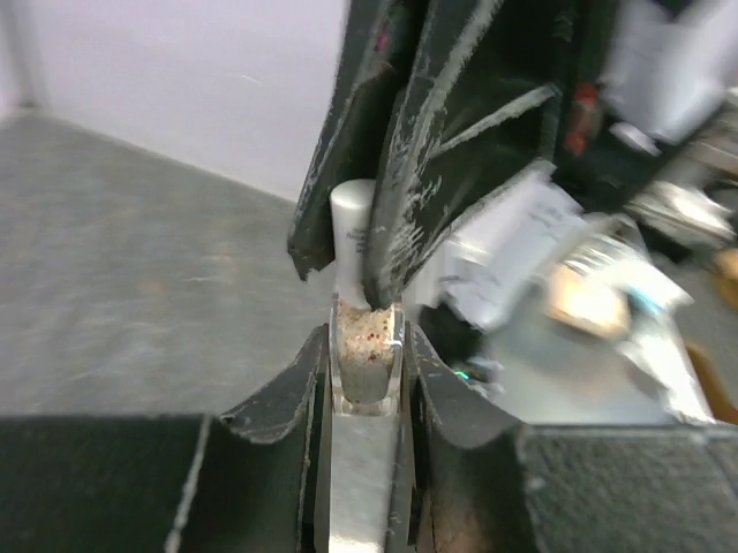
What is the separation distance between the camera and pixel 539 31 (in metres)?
0.123

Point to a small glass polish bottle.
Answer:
[367, 371]

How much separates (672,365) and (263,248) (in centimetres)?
76.9

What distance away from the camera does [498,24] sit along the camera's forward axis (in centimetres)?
11.9

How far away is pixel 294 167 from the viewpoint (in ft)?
2.749

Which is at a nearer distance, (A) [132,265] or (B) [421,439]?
(B) [421,439]

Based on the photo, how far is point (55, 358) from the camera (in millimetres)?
517

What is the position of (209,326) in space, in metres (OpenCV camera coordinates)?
(-0.223, 0.065, 0.605)

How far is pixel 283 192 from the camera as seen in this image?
827mm

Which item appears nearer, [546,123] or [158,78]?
[546,123]

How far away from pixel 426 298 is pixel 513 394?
0.204 metres

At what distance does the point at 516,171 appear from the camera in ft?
0.453

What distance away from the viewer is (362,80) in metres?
0.105

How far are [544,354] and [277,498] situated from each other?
0.776 meters

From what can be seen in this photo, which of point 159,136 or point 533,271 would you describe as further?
point 159,136

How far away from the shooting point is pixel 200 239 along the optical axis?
0.695 meters

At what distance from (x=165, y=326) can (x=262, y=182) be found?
347 mm

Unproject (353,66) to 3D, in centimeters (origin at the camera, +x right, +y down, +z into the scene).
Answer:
(-0.5, -5.1, 10.7)
